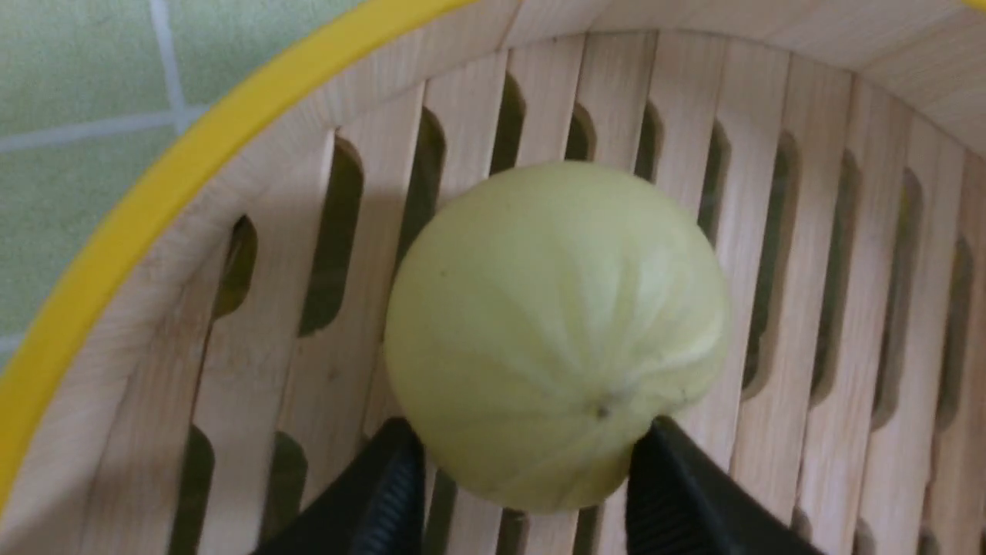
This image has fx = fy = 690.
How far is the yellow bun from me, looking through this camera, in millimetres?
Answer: 99 mm
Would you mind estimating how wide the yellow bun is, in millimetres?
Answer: 55 mm
